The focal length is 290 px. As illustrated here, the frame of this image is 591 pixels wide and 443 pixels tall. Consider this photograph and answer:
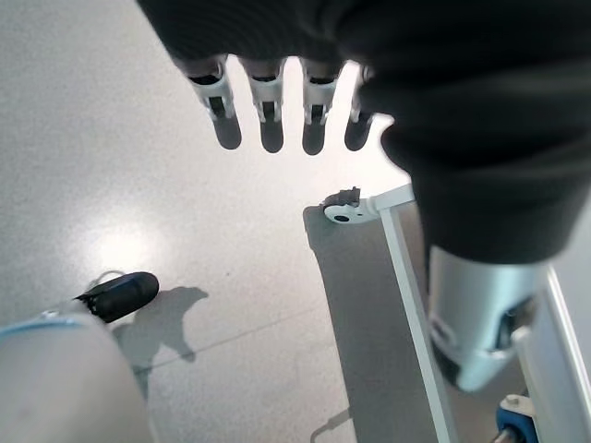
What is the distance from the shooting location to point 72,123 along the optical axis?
563 millimetres

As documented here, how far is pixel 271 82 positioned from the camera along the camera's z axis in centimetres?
14.5

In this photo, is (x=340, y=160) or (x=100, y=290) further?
(x=340, y=160)

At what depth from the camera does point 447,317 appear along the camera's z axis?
0.08 meters

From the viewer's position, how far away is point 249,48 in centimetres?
8.1

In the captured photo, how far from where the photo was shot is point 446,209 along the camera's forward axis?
0.07 metres

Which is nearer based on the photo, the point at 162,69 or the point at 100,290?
the point at 100,290

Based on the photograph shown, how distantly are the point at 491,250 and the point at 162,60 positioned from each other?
846 mm

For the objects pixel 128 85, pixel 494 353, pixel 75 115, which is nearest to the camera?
pixel 494 353

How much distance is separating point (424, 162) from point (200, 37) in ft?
0.22

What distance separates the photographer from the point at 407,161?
67 mm

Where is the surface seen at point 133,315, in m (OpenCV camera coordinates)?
(-0.318, 0.146, 0.544)

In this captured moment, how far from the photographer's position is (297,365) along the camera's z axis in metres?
0.68

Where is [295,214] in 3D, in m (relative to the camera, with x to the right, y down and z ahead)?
(-0.018, -0.064, 0.772)

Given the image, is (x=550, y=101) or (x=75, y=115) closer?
(x=550, y=101)

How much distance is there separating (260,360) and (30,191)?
54.5cm

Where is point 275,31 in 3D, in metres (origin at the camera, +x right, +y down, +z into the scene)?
(-0.007, -0.053, 0.074)

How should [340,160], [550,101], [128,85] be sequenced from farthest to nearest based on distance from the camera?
[340,160] > [128,85] > [550,101]

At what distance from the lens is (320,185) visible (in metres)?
0.84

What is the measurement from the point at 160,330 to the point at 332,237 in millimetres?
484

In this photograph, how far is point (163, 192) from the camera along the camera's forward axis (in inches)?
24.25

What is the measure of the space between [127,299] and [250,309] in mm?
245

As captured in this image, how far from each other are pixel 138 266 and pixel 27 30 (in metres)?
0.53
